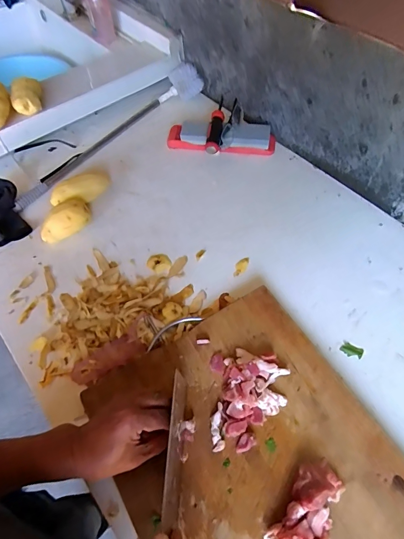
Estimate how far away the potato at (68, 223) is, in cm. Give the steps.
Edges: (40, 235), (90, 208)
Actual size ≈ 10.9 cm
Apparent size = √((90 - 40)² + (235 - 208)²) = 57 px
Focal length ≈ 350 px
Depth = focal length × actual size / apparent size = 350 × 10.9 / 57 = 66.9 cm
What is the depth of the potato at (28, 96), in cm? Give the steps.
Edges: (26, 77), (26, 116)
Actual size ≈ 8.4 cm
Apparent size = 116 - 77 = 39 px
Depth = focal length × actual size / apparent size = 350 × 8.4 / 39 = 75.4 cm
